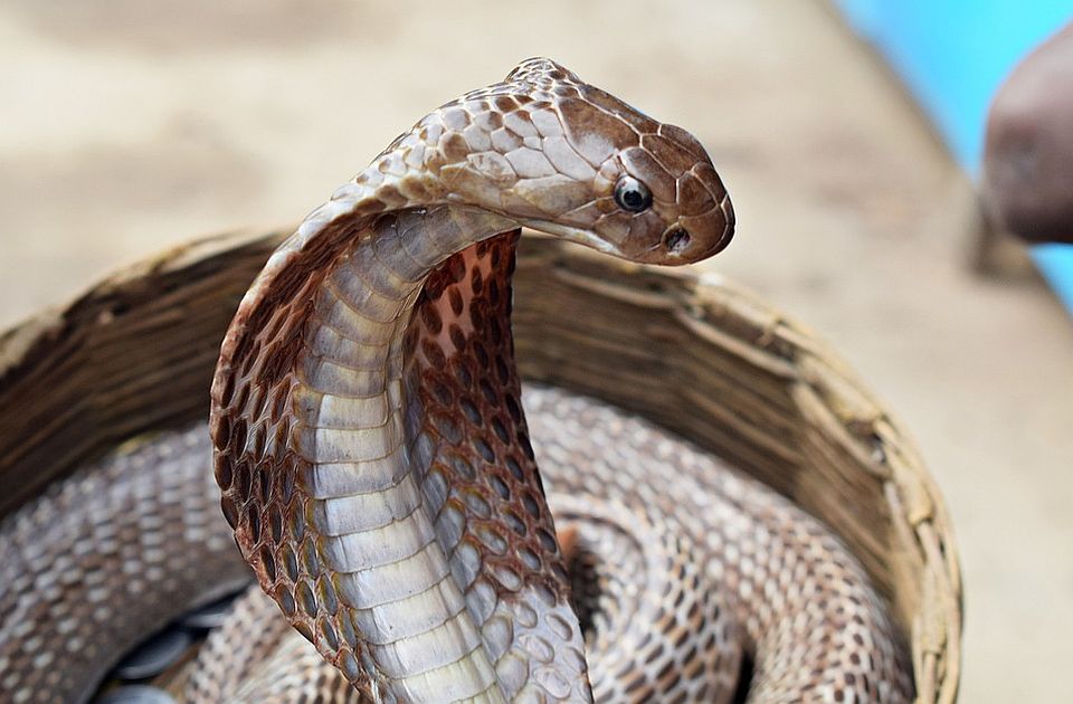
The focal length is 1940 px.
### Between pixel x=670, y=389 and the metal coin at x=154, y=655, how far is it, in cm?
About 16.4 cm

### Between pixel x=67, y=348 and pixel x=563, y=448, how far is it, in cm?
About 14.0 cm

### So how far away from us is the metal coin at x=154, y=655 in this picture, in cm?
About 53.0 cm

